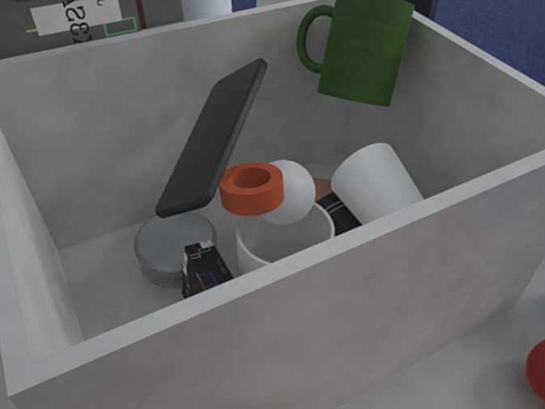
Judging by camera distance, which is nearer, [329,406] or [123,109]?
[329,406]

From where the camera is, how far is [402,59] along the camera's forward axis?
0.503 meters

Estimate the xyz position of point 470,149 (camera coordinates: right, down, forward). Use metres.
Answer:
(0.187, -0.052, 0.458)

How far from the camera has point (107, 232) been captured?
55.9cm

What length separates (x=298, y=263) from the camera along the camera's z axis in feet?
0.834

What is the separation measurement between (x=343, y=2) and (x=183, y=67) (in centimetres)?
16.1

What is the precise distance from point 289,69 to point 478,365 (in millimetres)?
353

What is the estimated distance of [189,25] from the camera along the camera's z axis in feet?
1.482

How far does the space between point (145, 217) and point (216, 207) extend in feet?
0.273

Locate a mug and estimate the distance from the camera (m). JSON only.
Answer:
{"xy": [359, 49], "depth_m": 0.440}

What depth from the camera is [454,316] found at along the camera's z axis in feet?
1.373

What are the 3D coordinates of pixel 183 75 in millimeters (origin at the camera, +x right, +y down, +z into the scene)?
(-86, -126, 478)

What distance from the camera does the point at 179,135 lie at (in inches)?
20.51

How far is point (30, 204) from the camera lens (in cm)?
44.1

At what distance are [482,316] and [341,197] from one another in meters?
0.174

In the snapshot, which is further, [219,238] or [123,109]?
[219,238]

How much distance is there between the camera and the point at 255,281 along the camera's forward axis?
0.807ft

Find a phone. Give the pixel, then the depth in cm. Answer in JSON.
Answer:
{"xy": [211, 142], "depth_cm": 40.7}

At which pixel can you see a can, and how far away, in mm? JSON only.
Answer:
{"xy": [169, 245], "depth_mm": 502}

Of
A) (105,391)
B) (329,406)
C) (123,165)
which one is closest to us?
(105,391)
